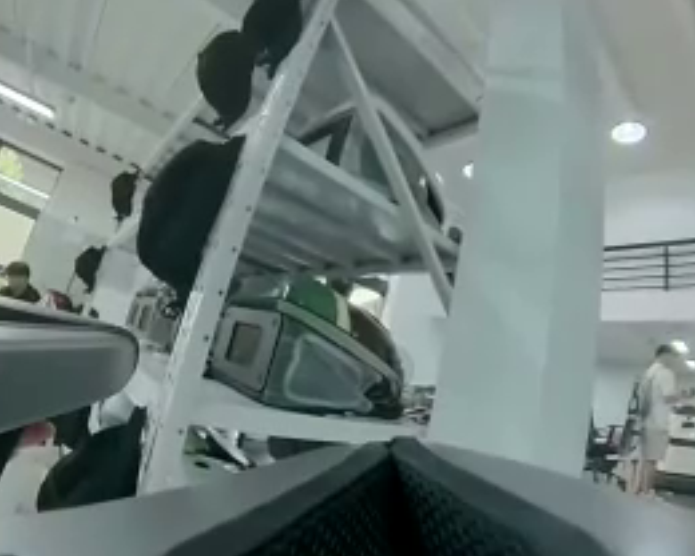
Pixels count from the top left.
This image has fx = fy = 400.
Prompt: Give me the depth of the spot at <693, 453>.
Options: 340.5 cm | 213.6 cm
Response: 340.5 cm

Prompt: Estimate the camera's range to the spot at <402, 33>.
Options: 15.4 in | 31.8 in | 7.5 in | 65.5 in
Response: 31.8 in

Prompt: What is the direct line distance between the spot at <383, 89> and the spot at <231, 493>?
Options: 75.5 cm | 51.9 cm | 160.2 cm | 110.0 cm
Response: 110.0 cm

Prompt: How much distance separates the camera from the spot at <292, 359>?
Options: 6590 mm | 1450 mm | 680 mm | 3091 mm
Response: 680 mm

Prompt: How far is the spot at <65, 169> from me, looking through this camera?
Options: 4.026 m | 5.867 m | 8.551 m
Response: 4.026 m

